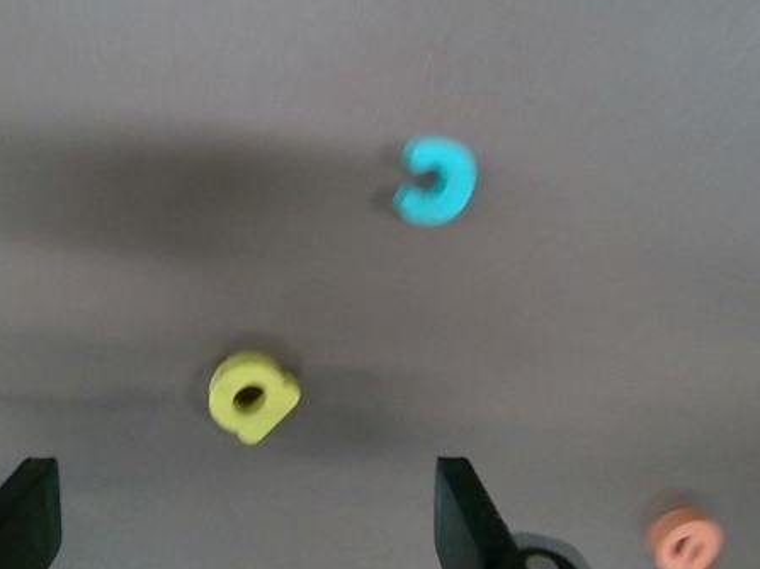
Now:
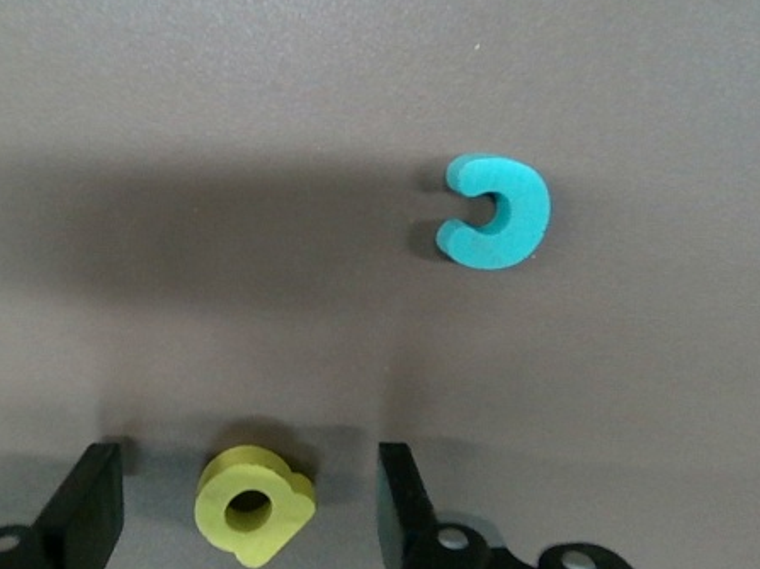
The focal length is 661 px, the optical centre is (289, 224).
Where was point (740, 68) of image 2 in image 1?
[613, 81]
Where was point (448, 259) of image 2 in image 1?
[399, 216]
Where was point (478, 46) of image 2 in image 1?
[428, 59]
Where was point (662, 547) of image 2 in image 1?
[547, 429]
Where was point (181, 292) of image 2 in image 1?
[201, 237]
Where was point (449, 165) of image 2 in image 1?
[403, 148]
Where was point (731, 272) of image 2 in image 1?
[602, 228]
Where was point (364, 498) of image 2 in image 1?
[332, 393]
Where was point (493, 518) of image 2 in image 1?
[427, 408]
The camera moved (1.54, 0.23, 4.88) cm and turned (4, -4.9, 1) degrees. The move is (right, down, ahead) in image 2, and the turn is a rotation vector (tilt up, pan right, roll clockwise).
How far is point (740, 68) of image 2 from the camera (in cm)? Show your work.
Match in image 1: (613, 81)
Lens distortion: small
Without the rotation = (613, 81) rotated by (-4, 4.9, -1) degrees = (679, 117)
Shift in x = 679 - 740 = -61 px
Pixels from centre = 679 - 289 = 390 px
Depth = (focal length * move right - pixels from centre * move ahead) / shift = (661 * 1.54 - 390 * 4.88) / (-61) = (1017.94 - 1903.2) / (-61) = -885.26 / (-61) = 14.5 cm
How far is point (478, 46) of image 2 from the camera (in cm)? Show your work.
Match in image 1: (428, 59)
Lens distortion: small
Without the rotation = (428, 59) rotated by (-4, 4.9, -1) degrees = (483, 101)
Shift in y = 101 - 46 = 55 px
Pixels from centre = 101 - 224 = -123 px
Depth = (focal length * move down - pixels from centre * move ahead) / shift = (661 * 0.23 - (-123) * 4.88) / 55 = (152.03 - (-600.24)) / 55 = 752.27 / 55 = 13.7 cm
